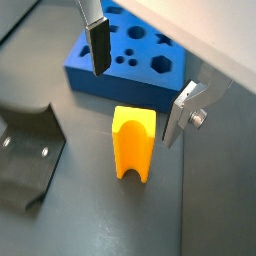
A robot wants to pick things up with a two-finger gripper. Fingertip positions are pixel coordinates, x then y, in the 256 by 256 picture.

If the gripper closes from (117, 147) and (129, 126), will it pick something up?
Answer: No

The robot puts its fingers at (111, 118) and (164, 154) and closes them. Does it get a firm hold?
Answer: Yes

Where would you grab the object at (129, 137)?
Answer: [[111, 121], [159, 162]]

